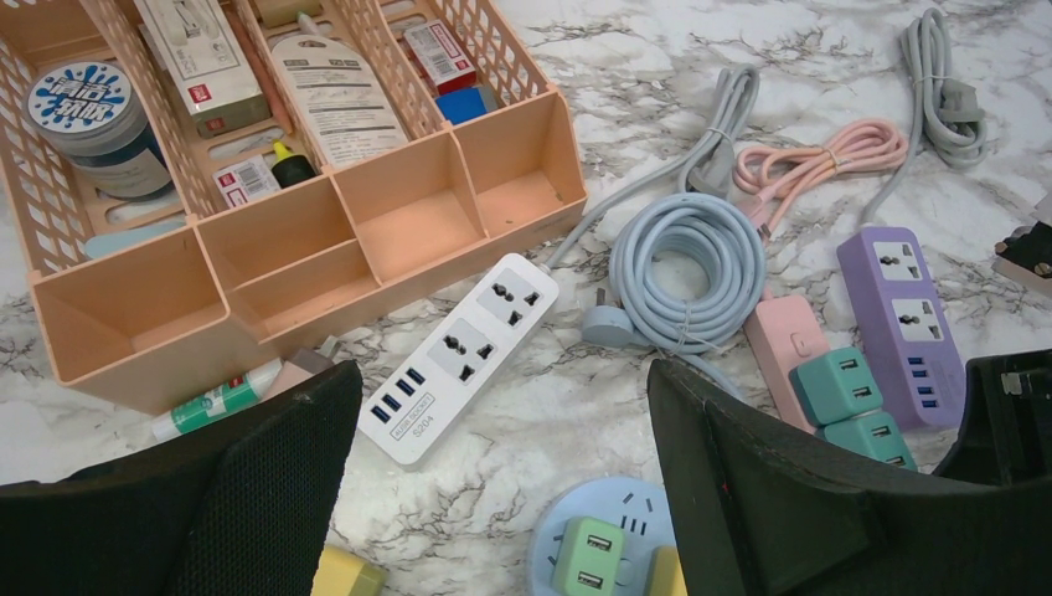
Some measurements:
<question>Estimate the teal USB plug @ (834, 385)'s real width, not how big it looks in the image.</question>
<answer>approximately 47 mm</answer>
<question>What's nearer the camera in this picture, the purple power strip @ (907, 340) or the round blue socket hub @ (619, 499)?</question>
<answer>the round blue socket hub</answer>
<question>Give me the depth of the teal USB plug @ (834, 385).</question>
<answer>approximately 327 mm</answer>
